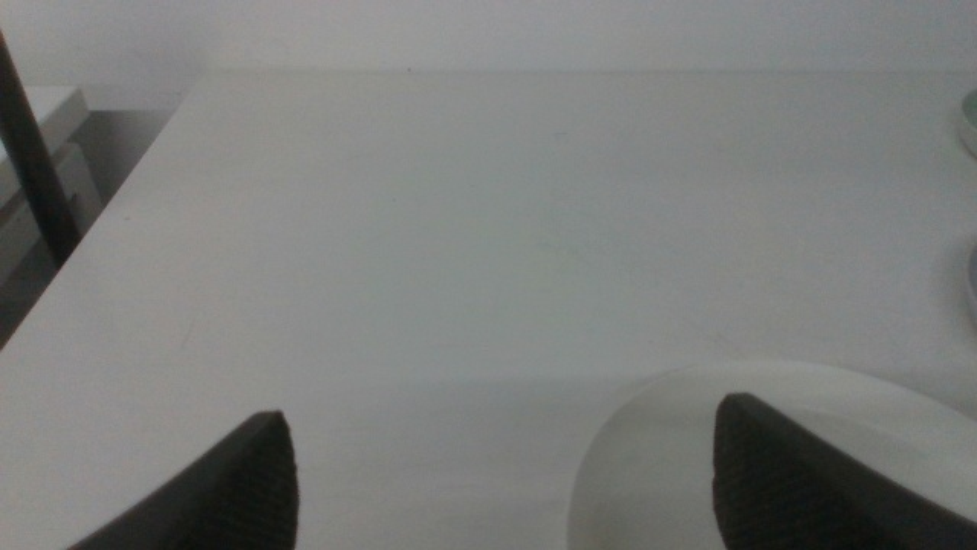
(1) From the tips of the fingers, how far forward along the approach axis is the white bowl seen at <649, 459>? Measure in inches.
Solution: approx. 5.3 inches
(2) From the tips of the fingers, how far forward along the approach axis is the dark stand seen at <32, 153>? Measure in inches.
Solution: approx. 10.8 inches
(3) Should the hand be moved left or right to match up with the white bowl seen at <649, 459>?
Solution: right
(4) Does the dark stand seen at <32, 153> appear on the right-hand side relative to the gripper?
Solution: no
